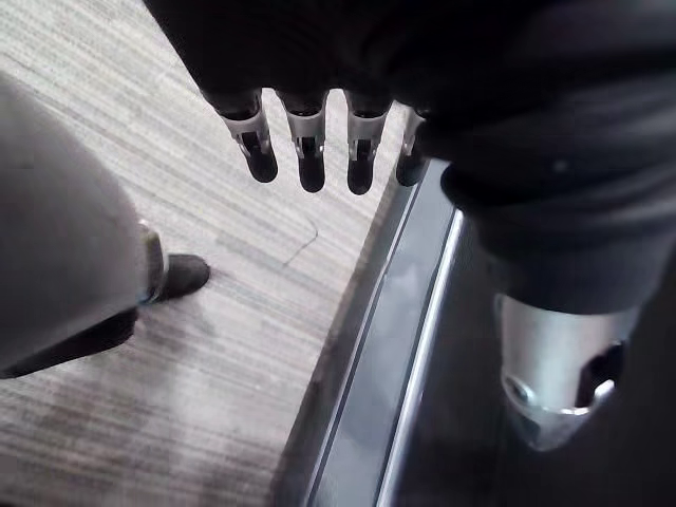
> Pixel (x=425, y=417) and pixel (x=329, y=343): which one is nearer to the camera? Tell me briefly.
The closer one is pixel (x=425, y=417).
